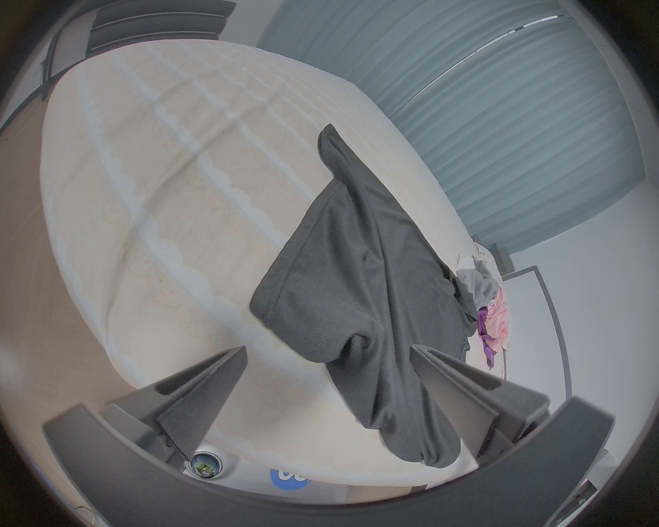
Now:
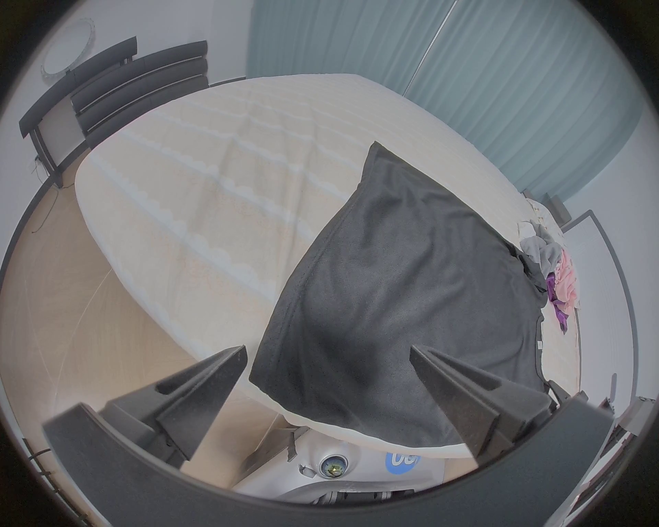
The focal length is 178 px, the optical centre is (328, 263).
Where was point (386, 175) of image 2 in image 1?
[325, 153]
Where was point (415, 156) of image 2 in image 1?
[369, 156]
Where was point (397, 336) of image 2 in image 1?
[267, 305]
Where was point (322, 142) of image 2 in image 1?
[274, 107]
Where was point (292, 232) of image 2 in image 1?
[191, 162]
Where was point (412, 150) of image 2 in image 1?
[368, 151]
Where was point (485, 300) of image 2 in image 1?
[403, 306]
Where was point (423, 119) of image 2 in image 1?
[396, 140]
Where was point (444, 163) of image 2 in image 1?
[398, 176]
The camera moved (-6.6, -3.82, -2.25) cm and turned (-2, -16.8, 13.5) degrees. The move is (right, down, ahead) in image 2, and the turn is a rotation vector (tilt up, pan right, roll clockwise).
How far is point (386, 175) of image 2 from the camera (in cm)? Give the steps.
In image 1: (325, 153)
Lens distortion: too large to triangulate
Depth by eye ~ 25.6 cm
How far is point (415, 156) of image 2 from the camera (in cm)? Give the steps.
In image 1: (369, 156)
Lens distortion: too large to triangulate
Depth by eye ~ 34.5 cm
